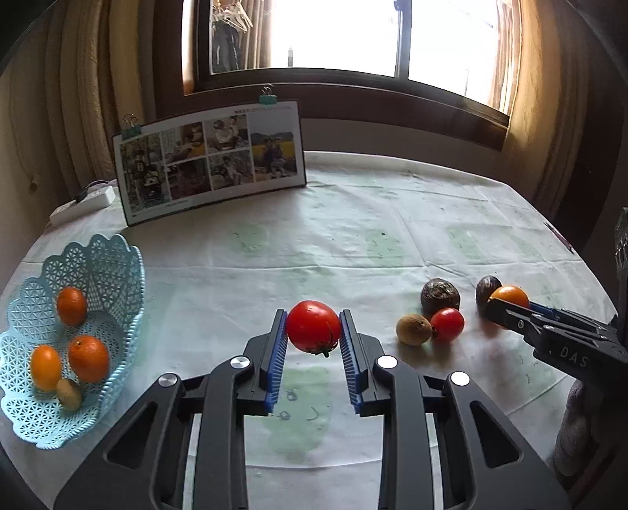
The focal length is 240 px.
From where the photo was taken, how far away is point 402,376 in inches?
2.65

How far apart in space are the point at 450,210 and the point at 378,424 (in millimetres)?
338

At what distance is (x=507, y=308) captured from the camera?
13.2 centimetres

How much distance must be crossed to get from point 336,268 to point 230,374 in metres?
0.177

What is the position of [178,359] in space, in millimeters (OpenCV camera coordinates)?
(-101, 78, 152)

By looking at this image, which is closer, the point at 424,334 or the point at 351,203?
the point at 424,334

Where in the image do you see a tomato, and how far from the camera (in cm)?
(313,326), 10.7 cm

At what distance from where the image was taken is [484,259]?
25.4 cm

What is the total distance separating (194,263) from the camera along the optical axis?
233mm

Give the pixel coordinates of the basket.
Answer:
[98,274]

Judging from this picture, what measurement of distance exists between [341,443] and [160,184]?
365mm

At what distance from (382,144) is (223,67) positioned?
639mm

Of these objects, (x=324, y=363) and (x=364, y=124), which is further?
(x=364, y=124)

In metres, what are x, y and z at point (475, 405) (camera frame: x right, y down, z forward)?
(0.050, 0.045, 0.050)

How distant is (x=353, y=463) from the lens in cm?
10.5

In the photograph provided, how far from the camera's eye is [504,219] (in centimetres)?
34.2

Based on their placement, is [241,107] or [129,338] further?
[241,107]

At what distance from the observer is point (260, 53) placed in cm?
64.0

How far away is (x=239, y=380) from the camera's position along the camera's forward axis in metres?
0.069
